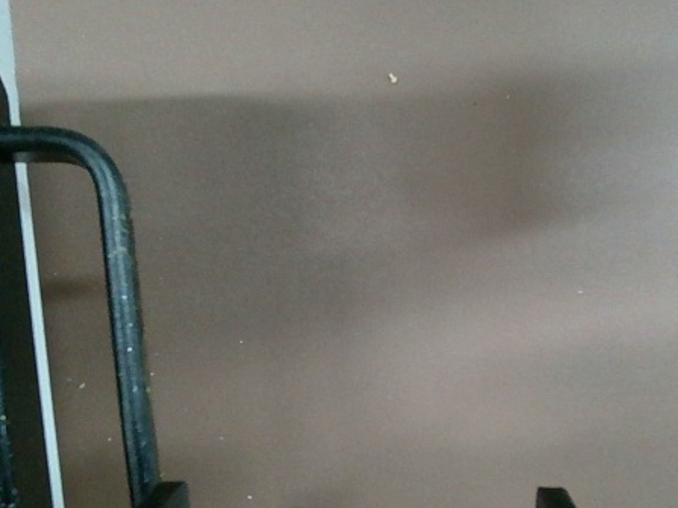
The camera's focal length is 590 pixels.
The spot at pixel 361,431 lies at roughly 12.3 inches from the camera.
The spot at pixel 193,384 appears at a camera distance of 12.0 inches.
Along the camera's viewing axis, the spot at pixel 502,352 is 12.9 inches out.
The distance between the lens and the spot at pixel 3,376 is 5.6 inches.
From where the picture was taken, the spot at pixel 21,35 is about 12.4 inches away.
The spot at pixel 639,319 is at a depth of 13.3 inches.
